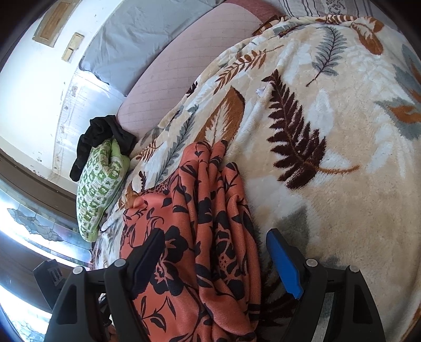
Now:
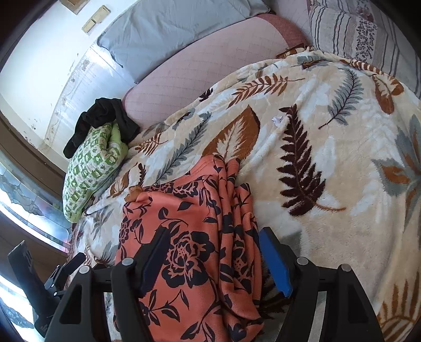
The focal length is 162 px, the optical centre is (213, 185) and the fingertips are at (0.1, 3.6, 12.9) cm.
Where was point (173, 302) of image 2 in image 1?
[161, 310]
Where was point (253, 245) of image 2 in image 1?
[244, 234]
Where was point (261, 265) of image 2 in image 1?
[257, 259]
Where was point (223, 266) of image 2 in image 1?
[197, 268]
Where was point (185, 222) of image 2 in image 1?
[162, 218]
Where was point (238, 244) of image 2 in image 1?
[222, 236]
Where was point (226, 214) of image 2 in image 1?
[202, 200]
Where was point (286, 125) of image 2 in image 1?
[271, 93]
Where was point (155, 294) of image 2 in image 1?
[145, 301]
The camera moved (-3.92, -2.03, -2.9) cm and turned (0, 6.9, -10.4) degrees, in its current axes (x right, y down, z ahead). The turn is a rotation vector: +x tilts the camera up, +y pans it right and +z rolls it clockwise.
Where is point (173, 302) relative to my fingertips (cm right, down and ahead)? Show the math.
In image 1: (161, 310)
Lens distortion: too large to triangulate
Estimated depth ≈ 13.1 cm
Right of the camera ≈ -4.1 cm
Down from the camera ≈ 12.1 cm
From the fingertips = (right, down, depth) - fingertips = (-4.1, 12.1, 13.1) - (0.1, 3.6, 12.9) = (-4.2, 8.5, 0.2) cm
Between the fingers? no
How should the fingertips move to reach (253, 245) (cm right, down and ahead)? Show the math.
In image 1: (244, 234)
Lens distortion: small
Corrected for the turn = (244, 234) rotated by (0, -6.9, 10.4) degrees = (215, 236)
Disparity in x = 215 - 253 = -38 px
Pixels from centre = 215 - 213 = 2 px
Depth = (focal length * move right - pixels from centre * move ahead) / disparity = (162 * (-3.92) - 2 * (-2.9)) / (-38) = (-635.04 - (-5.8)) / (-38) = -629.24 / (-38) = 16.6 cm
Right of the camera ≈ 4.4 cm
Down from the camera ≈ 6.7 cm
From the fingertips = (right, down, depth) - fingertips = (4.4, 6.7, 16.6) - (0.1, 3.6, 12.9) = (4.3, 3.1, 3.7) cm
Between the fingers? no
